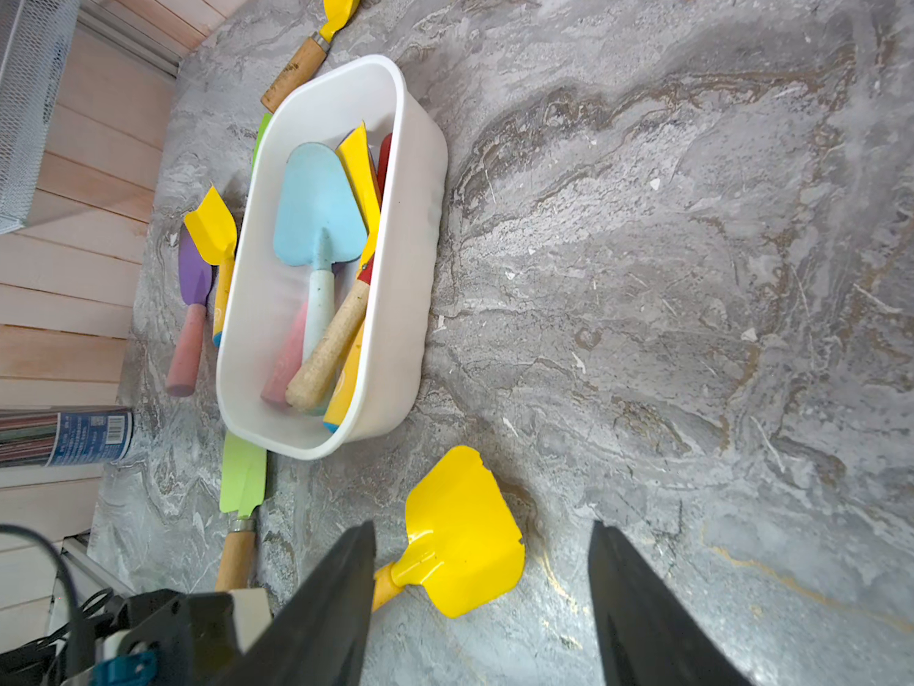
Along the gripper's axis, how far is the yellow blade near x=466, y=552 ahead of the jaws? approx. 94 millimeters
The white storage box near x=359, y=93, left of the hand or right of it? left
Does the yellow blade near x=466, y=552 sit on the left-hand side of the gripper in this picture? yes
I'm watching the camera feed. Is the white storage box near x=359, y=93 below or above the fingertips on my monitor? above
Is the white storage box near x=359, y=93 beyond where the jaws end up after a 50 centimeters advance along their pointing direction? no
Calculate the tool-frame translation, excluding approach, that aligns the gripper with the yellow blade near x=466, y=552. 12 millimeters left, 136 millimeters down
